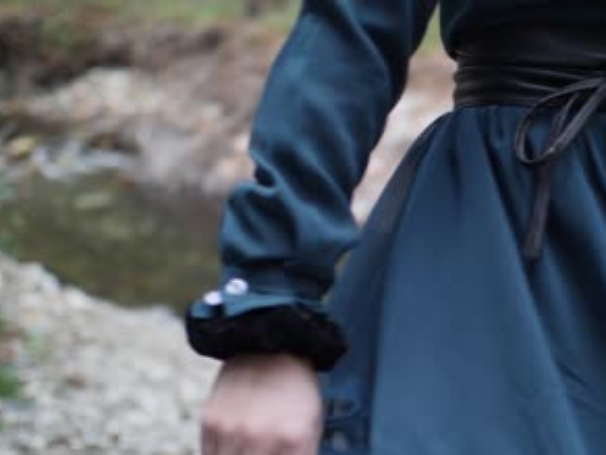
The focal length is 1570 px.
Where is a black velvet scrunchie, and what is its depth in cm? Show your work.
Location: (270, 335)
Edge pixels: (185, 329), (345, 339)
Apparent size = √((345 − 185)² + (339 − 329)²) = 160 px
Real size ≈ 11.5 cm
Distance from the camera = focal length × real size / apparent size = 1570 × 11.5 / 160 = 112.8 cm
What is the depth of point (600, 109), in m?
1.29
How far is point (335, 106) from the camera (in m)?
1.16
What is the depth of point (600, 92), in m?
1.26
